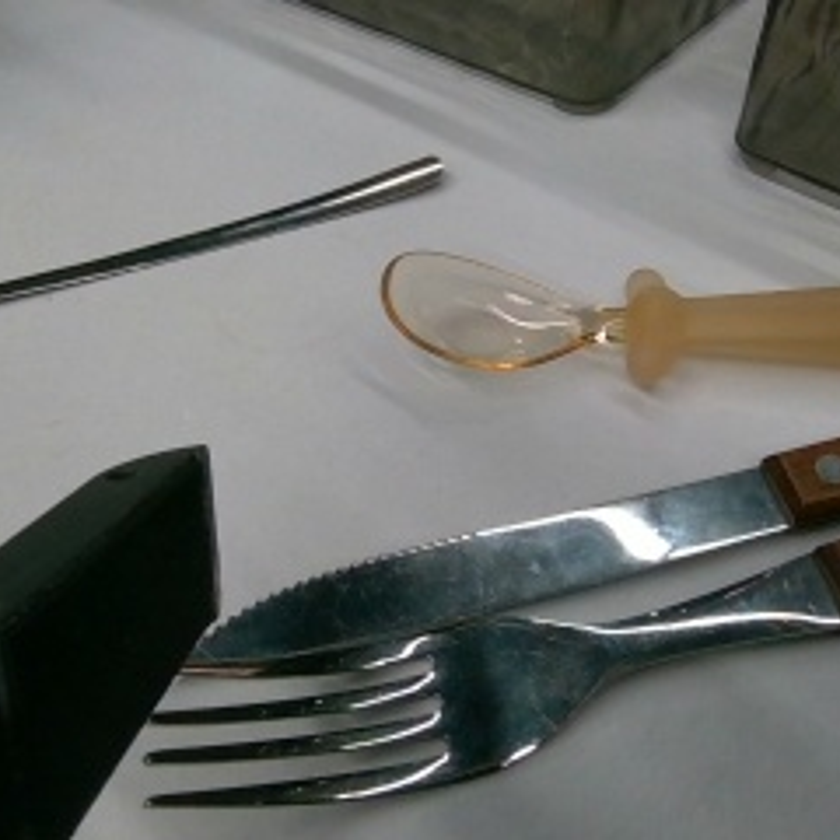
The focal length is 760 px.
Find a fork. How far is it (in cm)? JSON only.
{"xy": [509, 673], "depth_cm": 11.9}
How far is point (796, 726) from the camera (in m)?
0.113
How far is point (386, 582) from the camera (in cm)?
13.0
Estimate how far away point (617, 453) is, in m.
0.145
